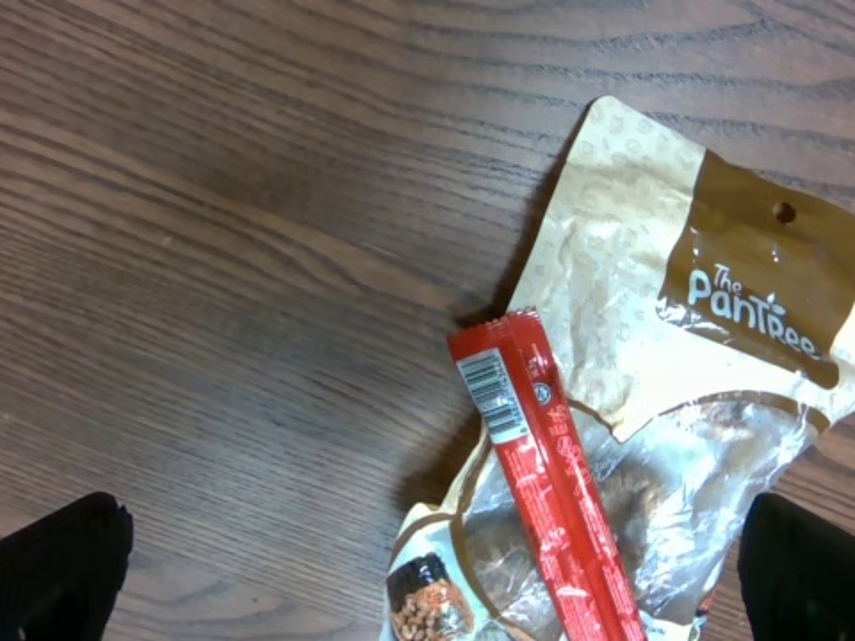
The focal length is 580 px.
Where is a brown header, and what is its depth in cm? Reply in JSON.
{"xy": [765, 260], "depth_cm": 19.3}
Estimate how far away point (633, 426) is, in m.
0.207
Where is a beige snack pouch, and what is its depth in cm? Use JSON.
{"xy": [740, 312], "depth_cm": 19.2}
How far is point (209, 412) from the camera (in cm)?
22.9
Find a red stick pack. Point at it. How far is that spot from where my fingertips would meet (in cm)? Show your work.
Where the fingertips would meet: at (419, 527), depth: about 9.5 cm
Red stick pack: at (506, 365), depth: about 20.2 cm
Ahead = object depth - fingertip depth = 20.2 - 9.5 = 10.7 cm
Right of the fingertips: about 2.9 cm
Down from the fingertips: about -1.9 cm
Straight-line distance = sqrt(ahead^2 + right^2 + down^2) = sqrt(10.7^2 + 2.9^2 + (-1.9)^2) = 11.2 cm
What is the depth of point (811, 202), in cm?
20.1
